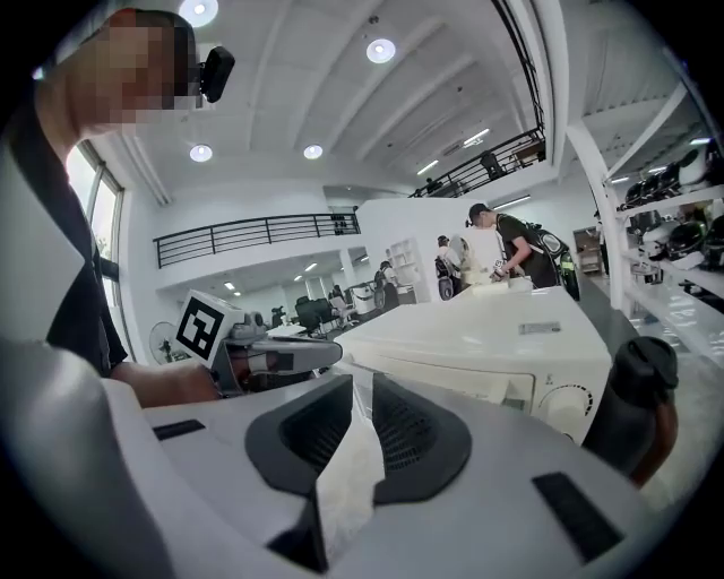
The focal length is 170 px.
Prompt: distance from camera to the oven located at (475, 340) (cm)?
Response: 18.0 cm

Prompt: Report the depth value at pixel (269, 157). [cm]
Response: 389.5 cm

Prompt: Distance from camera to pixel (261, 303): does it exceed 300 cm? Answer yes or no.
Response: yes

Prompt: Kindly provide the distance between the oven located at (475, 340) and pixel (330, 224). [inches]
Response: 213.4 in

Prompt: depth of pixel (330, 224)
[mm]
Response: 5036 mm

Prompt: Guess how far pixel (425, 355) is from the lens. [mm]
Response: 198 mm

